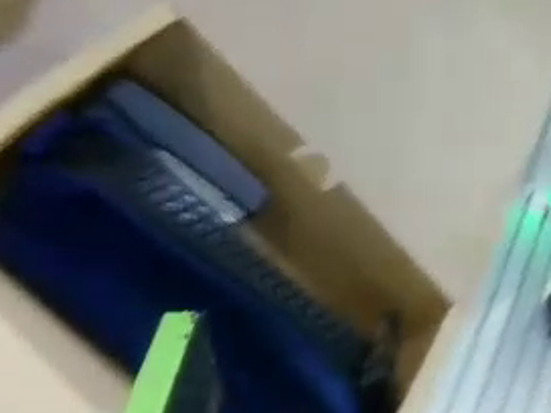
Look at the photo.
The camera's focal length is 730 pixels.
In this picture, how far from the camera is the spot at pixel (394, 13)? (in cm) The spot at pixel (394, 13) sits about 62.8 cm away.
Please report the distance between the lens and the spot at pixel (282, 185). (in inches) 16.6 in, roughly.
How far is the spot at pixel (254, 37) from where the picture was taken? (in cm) Depth: 52.4 cm.
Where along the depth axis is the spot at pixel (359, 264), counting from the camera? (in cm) It's roughly 42.8 cm from the lens.
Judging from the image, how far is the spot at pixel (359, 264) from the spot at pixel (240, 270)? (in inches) Around 4.6 in.
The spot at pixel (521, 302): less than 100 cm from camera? Yep.
